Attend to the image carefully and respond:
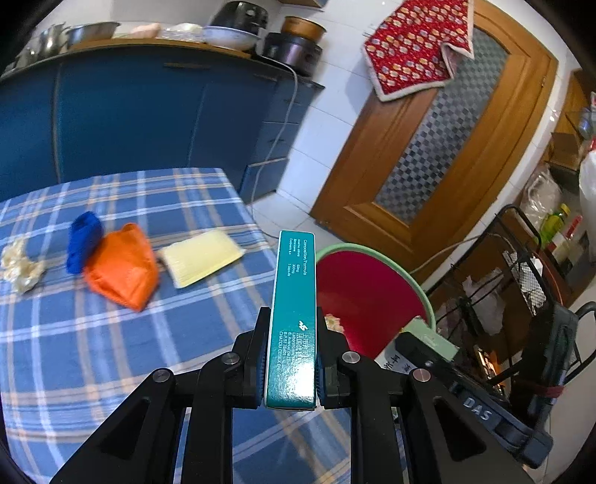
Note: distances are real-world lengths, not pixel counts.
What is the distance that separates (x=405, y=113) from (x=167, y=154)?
106.0 centimetres

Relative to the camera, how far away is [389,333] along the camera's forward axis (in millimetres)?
445

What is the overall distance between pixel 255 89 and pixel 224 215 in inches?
28.18

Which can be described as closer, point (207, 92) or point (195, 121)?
point (207, 92)

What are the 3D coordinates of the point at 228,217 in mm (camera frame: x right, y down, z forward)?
(-92, -53, 321)

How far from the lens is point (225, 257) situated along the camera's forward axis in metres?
0.25

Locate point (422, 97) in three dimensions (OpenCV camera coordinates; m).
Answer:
(0.627, -0.761, 0.789)

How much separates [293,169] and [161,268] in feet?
4.31

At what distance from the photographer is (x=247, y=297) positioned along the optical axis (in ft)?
0.79

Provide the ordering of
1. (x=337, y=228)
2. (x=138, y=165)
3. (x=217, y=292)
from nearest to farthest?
1. (x=217, y=292)
2. (x=138, y=165)
3. (x=337, y=228)

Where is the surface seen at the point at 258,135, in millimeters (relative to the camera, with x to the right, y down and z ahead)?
(-160, -558, 966)

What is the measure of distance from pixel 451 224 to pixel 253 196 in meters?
1.16

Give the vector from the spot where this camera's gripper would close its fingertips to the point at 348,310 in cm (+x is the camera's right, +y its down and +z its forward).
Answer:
(13.4, 10.1, 40.4)

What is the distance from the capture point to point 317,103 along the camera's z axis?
1113 mm

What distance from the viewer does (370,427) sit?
0.05 m

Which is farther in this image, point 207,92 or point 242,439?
point 207,92

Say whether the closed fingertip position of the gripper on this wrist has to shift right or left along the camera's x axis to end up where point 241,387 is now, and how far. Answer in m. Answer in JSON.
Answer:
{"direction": "left", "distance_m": 0.018}

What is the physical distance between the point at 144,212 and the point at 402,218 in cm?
124.3

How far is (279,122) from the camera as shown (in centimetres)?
102.1

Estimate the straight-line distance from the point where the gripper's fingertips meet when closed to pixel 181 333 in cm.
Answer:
12.2

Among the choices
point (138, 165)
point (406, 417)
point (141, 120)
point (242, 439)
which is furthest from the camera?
point (138, 165)

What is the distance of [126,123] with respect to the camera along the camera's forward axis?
41.2 centimetres

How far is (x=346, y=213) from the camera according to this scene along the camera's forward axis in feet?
4.29

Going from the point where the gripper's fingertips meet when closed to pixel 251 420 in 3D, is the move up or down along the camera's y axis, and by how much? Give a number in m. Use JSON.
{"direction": "down", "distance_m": 0.103}

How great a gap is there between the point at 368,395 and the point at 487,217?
136.9 centimetres

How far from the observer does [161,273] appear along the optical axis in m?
0.22

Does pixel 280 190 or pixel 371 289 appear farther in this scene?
pixel 280 190
